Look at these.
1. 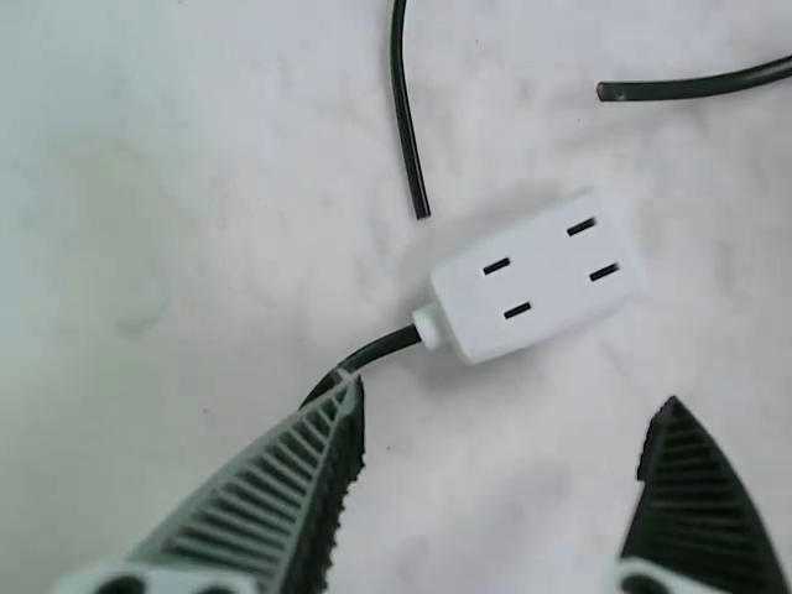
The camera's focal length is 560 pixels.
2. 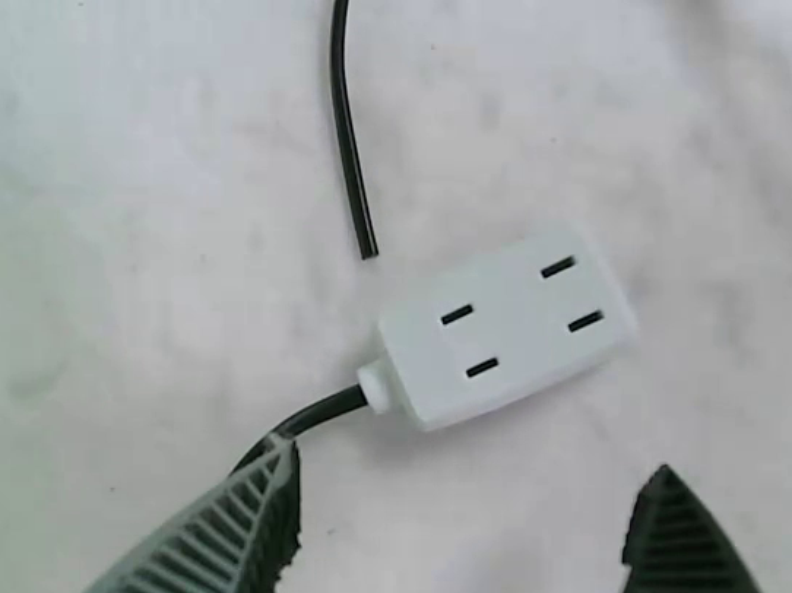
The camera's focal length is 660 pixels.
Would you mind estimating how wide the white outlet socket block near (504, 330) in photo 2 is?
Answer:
To fit around the white outlet socket block near (504, 330) in photo 2, the fingers should spread 29 mm.
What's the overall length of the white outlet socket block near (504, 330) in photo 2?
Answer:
Lengthwise, the white outlet socket block near (504, 330) in photo 2 comes in at around 46 mm.
